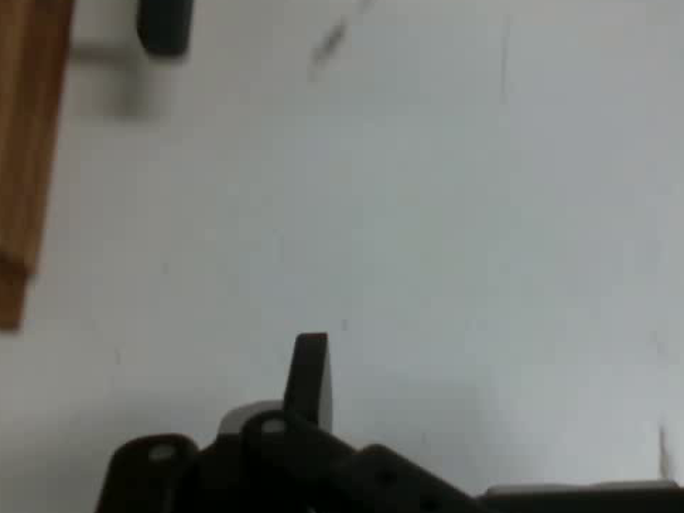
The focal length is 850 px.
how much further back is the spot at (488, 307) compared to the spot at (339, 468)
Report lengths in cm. 19.7 cm
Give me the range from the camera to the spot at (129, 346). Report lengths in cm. 31.1 cm
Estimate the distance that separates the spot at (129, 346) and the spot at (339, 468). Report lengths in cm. 20.8 cm
